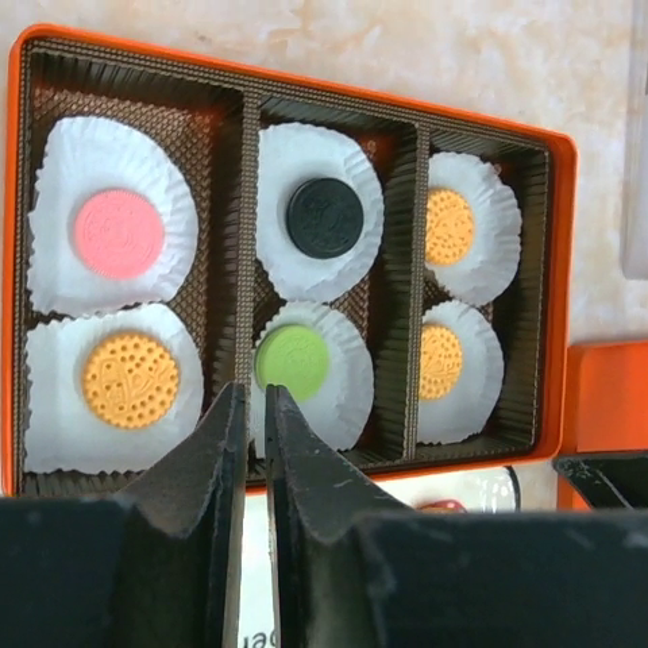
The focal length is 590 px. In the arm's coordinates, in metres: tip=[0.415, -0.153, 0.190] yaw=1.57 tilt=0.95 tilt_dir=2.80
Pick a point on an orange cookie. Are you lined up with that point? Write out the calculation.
Orange cookie: pixel (132, 367)
Going straight down, the gripper lands at: (125, 363)
Error right in the picture ~ 0.004 m
Error up in the picture ~ -0.002 m
Picture right, in the arm's axes = (cos(yaw), sin(yaw)) = (cos(1.57), sin(1.57)) = (0.001, 1.000)
Picture up, in the arm's axes = (-sin(yaw), cos(yaw)) = (-1.000, 0.001)
Move = error right * picture right + error up * picture up = 0.004 * (0.001, 1.000) + (-0.002) * (-1.000, 0.001) = (0.002, 0.004) m
Target = tip + move = (0.415, -0.153) + (0.002, 0.004) = (0.417, -0.149) m
Distance to move = sqrt(0.002**2 + 0.004**2) = 0.004 m
Lined up (within 0.02 m)? 0.004 < 0.02, so yes
